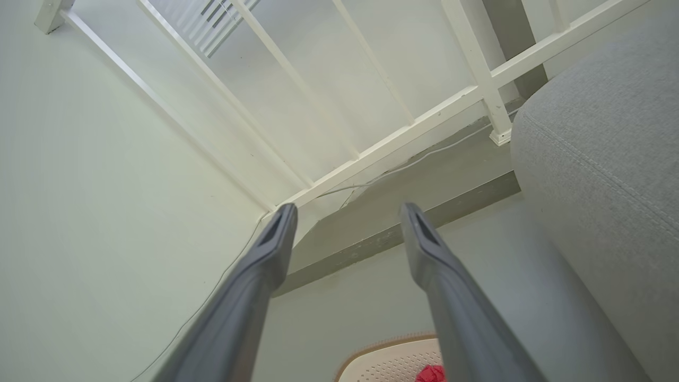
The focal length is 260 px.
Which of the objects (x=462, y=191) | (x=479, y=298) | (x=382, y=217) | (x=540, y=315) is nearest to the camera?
(x=479, y=298)

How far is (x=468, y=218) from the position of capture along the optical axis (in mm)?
689

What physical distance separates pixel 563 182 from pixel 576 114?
0.077 meters

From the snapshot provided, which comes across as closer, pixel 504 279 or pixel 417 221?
pixel 417 221

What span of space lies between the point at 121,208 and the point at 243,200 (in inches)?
14.02

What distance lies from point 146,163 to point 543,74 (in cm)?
124.1

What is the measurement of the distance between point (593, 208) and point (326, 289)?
2.446ft

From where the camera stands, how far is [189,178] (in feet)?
2.782

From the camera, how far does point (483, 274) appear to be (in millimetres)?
557

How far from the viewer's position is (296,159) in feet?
3.397

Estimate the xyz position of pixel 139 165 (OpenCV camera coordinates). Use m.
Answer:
(-0.618, -0.077, 0.779)

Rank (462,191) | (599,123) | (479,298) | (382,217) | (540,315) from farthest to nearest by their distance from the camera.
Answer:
(382,217) → (462,191) → (540,315) → (599,123) → (479,298)

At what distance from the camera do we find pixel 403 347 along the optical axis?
417 millimetres

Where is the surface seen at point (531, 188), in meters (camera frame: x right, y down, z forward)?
(0.273, -0.002, 0.366)

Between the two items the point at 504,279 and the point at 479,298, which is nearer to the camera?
the point at 479,298

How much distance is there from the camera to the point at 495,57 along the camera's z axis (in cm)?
83.3

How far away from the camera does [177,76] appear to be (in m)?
0.807

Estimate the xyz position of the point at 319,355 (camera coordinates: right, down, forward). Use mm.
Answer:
(-56, 437, 678)

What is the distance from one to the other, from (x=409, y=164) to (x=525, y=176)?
573mm

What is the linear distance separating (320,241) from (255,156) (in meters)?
0.393

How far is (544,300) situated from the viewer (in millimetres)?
450

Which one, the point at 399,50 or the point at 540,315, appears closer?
the point at 540,315

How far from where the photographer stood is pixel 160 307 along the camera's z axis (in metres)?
0.834
